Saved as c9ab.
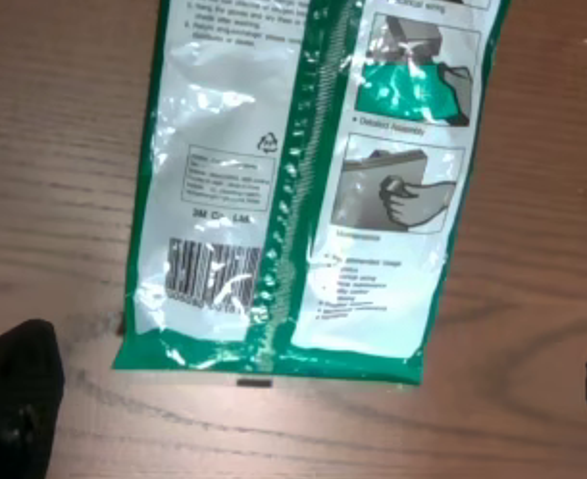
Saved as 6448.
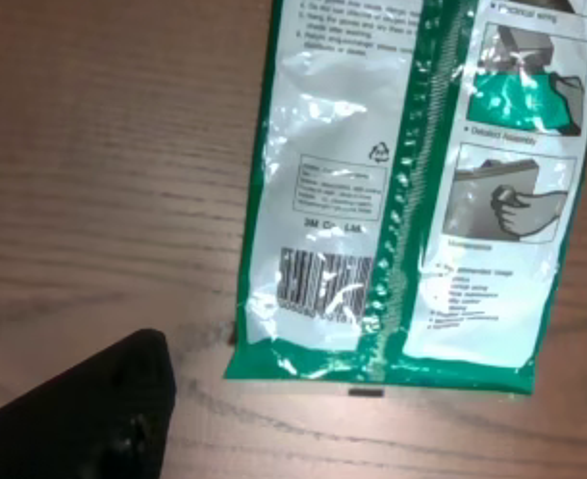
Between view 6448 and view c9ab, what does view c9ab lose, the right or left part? left
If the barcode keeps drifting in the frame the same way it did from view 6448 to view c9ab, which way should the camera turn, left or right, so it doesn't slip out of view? left
